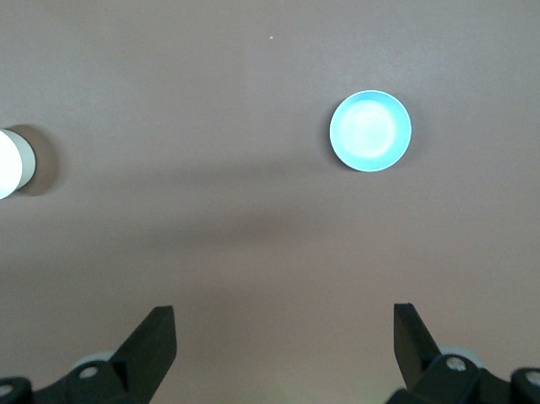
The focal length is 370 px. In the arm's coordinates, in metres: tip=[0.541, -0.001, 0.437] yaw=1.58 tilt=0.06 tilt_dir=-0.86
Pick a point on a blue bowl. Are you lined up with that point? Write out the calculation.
Blue bowl: pixel (369, 123)
Going straight down, the gripper lands at: (313, 170)
Offset right in the image ≈ 0.089 m
Offset up in the image ≈ 0.072 m
Image right, in the arm's axes = (cos(yaw), sin(yaw)) = (cos(1.58), sin(1.58)) = (-0.009, 1.000)
Image up, in the arm's axes = (-sin(yaw), cos(yaw)) = (-1.000, -0.009)
Move = offset right × image right + offset up × image up = 0.089 × (-0.009, 1.000) + 0.072 × (-1.000, -0.009) = (-0.073, 0.088) m
Target = tip + move = (0.541, -0.001) + (-0.073, 0.088) = (0.468, 0.087) m
Length of the move = √((-0.073)² + 0.088²) = 0.114 m
Lined up (within 0.02 m)? 0.114 ≥ 0.02, so no
